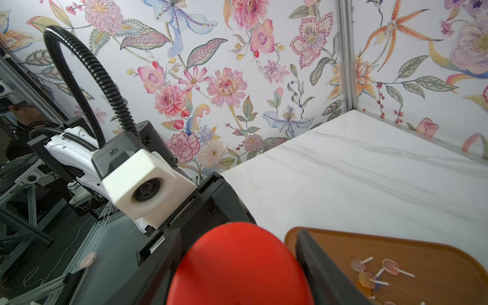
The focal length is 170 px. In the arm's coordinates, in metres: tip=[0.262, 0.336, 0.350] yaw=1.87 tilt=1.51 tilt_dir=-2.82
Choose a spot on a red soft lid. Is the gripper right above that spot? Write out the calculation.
Red soft lid: at (238, 263)
Where the gripper would land: (239, 243)
Offset right in the picture ≈ 0.006 m
Offset up in the picture ≈ -0.019 m
Picture right, in the arm's axes = (cos(yaw), sin(yaw)) = (cos(1.87), sin(1.87)) = (-0.295, 0.956)
Picture up, in the arm's axes = (-sin(yaw), cos(yaw)) = (-0.956, -0.295)
Move = offset right × picture right + offset up × picture up = 0.006 × (-0.295, 0.956) + (-0.019) × (-0.956, -0.295) = (0.016, 0.011) m
Target = tip + move = (0.262, 0.336) + (0.016, 0.011) = (0.278, 0.347) m
Length of the move = √(0.016² + 0.011²) = 0.019 m
Lined up (within 0.02 m)? 0.019 < 0.02, so yes
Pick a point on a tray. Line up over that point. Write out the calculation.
Tray: at (435, 253)
Where the gripper would land: (239, 243)
Offset right in the picture ≈ 0.241 m
Offset up in the picture ≈ 0.116 m (as if seen from straight overhead; perspective puts the point's pixel below the landing spot)
Picture right, in the arm's axes = (cos(yaw), sin(yaw)) = (cos(1.87), sin(1.87)) = (-0.295, 0.956)
Picture up, in the arm's axes = (-sin(yaw), cos(yaw)) = (-0.956, -0.295)
Move = offset right × picture right + offset up × picture up = 0.241 × (-0.295, 0.956) + 0.116 × (-0.956, -0.295) = (-0.182, 0.196) m
Target = tip + move = (0.262, 0.336) + (-0.182, 0.196) = (0.080, 0.532) m
Length of the move = √((-0.182)² + 0.196²) = 0.267 m
Lined up before the move (within 0.02 m)? 0.267 ≥ 0.02, so no
